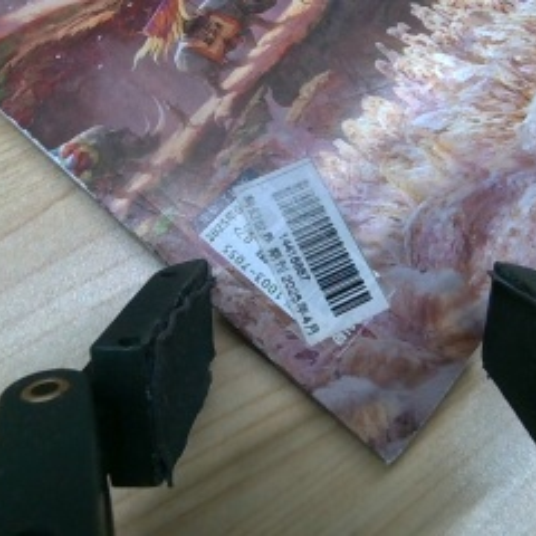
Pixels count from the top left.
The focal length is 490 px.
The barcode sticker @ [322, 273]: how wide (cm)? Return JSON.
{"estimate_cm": 1.9}

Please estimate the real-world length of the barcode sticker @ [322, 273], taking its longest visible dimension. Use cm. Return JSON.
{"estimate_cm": 4.0}

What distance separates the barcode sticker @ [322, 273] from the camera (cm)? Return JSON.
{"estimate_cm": 10.9}

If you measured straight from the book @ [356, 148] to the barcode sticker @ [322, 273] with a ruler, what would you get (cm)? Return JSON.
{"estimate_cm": 3.3}

